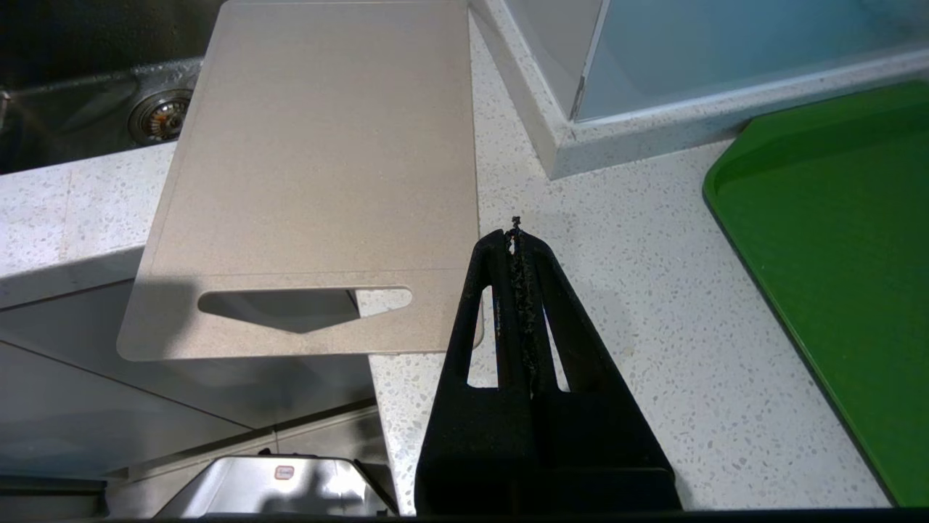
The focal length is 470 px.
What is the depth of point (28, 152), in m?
0.662
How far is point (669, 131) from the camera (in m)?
0.371
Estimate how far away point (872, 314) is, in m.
0.330
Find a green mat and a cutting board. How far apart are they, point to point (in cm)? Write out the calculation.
Green mat: pixel (835, 239), depth ≈ 35.9 cm
Cutting board: pixel (326, 160), depth ≈ 38.5 cm
Difference in the image plane ≈ 40.4 cm
Depth difference = 38.5 − 35.9 = 2.6 cm
Straight-line distance = √(difference in the image plane² + depth difference²) = √(40.4² + 2.6²) = 40.5 cm
